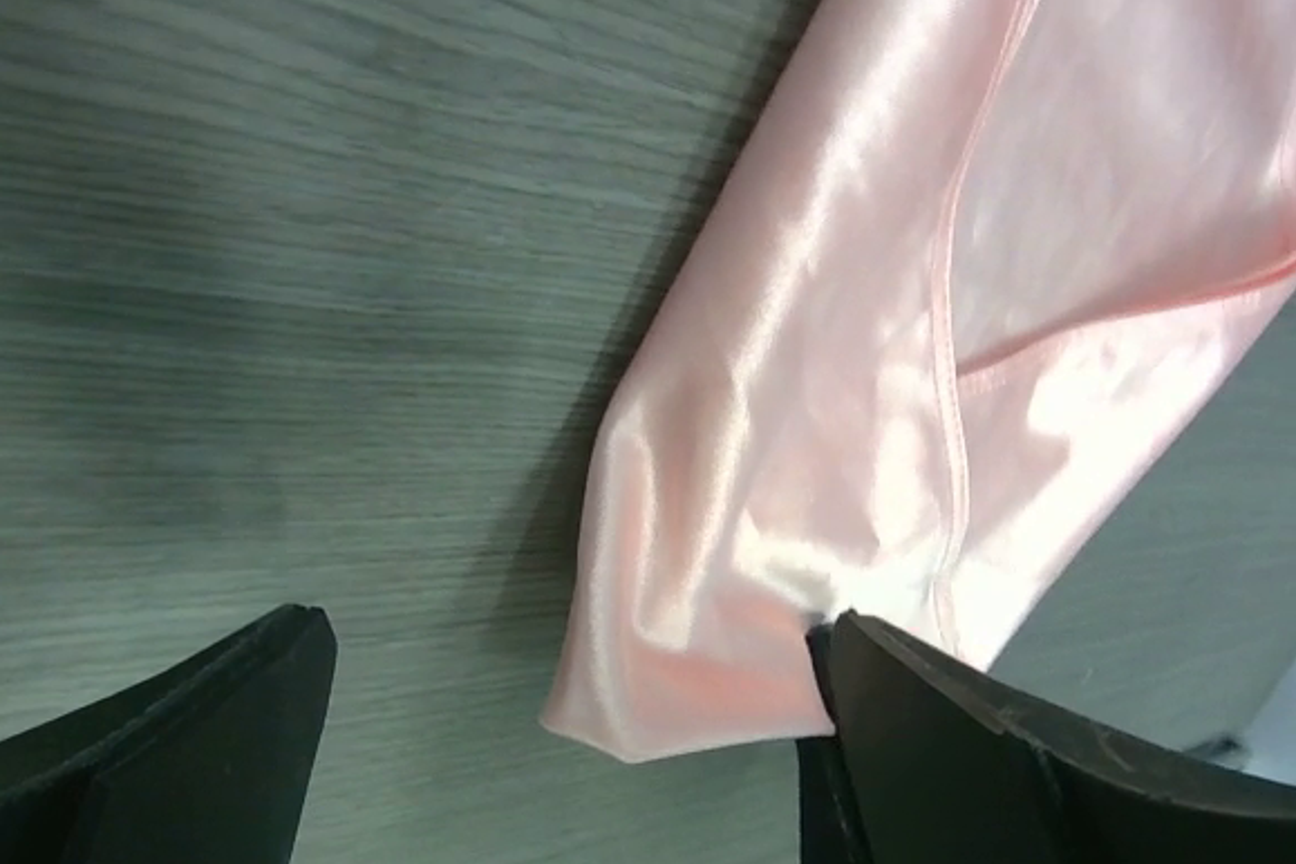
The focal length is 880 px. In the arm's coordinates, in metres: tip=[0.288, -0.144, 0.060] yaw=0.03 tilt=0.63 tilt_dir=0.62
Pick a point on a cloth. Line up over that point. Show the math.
Cloth: pixel (1012, 218)
Where the gripper would land: (455, 503)
Error right in the picture: about 0.163 m
Error up in the picture: about 0.043 m
Picture right, in the arm's axes = (cos(yaw), sin(yaw)) = (cos(0.03), sin(0.03)) = (1.000, 0.030)
Picture up, in the arm's axes = (-sin(yaw), cos(yaw)) = (-0.030, 1.000)
Move = error right * picture right + error up * picture up = 0.163 * (1.000, 0.030) + 0.043 * (-0.030, 1.000) = (0.162, 0.048) m
Goal = tip + move = (0.288, -0.144) + (0.162, 0.048) = (0.450, -0.096) m
Length of the move = sqrt(0.162^2 + 0.048^2) = 0.169 m
Already lined up (within 0.02 m)? 0.169 >= 0.02, so no
